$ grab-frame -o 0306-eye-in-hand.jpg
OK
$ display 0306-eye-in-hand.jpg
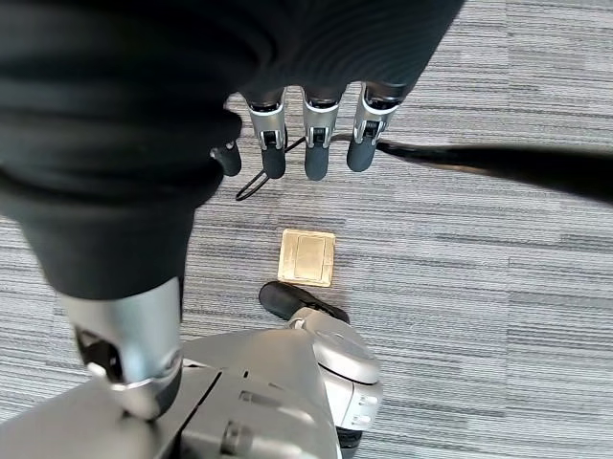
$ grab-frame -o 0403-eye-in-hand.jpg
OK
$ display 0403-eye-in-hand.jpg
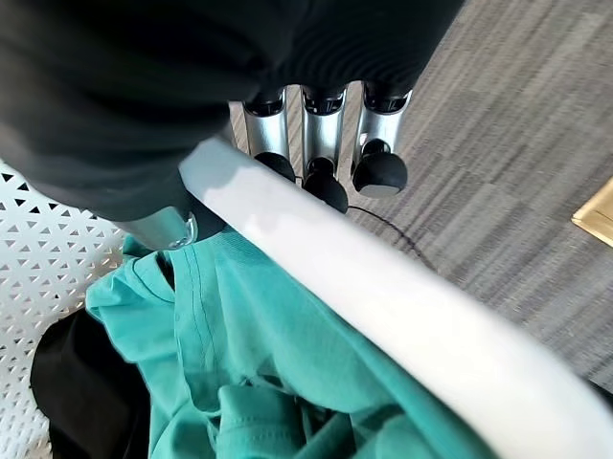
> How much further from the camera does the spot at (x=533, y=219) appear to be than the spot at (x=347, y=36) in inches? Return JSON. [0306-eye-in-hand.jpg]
{"estimate_in": 20.3}
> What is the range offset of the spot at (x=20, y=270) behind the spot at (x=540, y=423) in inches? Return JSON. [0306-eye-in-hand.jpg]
{"estimate_in": 3.3}
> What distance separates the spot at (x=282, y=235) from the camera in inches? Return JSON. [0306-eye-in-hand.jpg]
{"estimate_in": 24.0}
